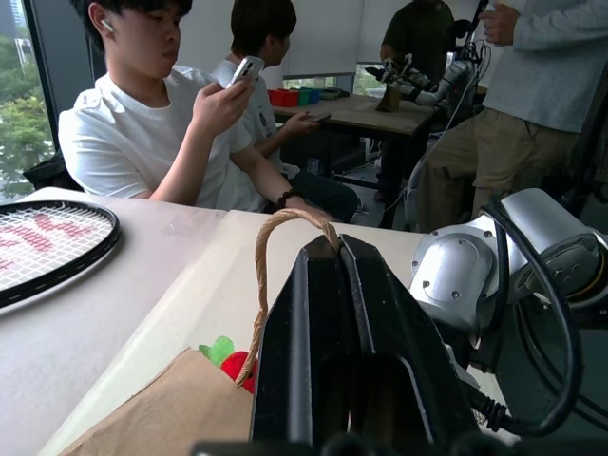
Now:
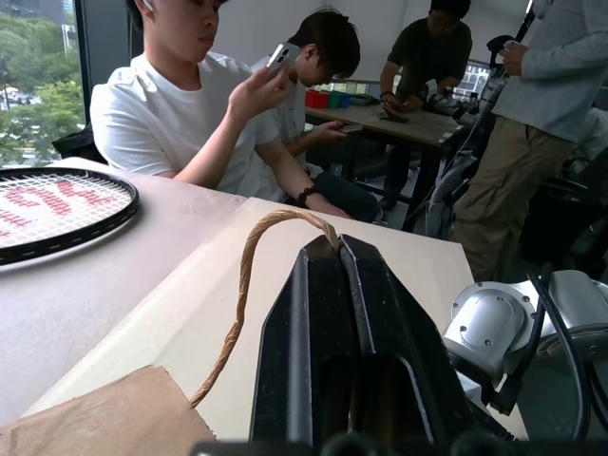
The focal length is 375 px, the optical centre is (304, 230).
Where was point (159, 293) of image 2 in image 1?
[150, 321]
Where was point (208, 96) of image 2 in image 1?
[177, 111]
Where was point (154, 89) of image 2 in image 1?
[122, 110]
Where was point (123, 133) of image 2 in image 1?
[95, 158]
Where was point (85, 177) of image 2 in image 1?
[62, 208]
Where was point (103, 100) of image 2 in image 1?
[70, 126]
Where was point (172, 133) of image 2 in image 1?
[145, 152]
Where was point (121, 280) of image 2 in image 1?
[111, 313]
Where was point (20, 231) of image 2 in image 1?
[3, 274]
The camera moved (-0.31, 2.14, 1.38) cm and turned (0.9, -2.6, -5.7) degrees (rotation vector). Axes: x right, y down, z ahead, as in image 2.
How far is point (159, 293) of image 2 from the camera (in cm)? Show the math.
Match in image 1: (150, 321)
Lens distortion: small
Without the rotation = (150, 321) rotated by (-0.9, 2.6, 5.7) degrees = (161, 311)
Shift in y = 311 - 293 = 18 px
Pixels from centre = 311 - 230 = 81 px
Depth = (focal length * move down - pixels from centre * move ahead) / shift = (375 * 2.14 - 81 * 1.38) / 18 = (802.5 - 111.78) / 18 = 690.72 / 18 = 38.4 cm
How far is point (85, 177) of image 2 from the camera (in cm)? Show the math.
Match in image 1: (62, 208)
Lens distortion: small
Without the rotation = (62, 208) rotated by (-0.9, 2.6, 5.7) degrees = (89, 192)
Shift in y = 192 - 177 = 15 px
Pixels from centre = 192 - 230 = -38 px
Depth = (focal length * move down - pixels from centre * move ahead) / shift = (375 * 2.14 - (-38) * 1.38) / 15 = (802.5 - (-52.44)) / 15 = 854.94 / 15 = 57.0 cm
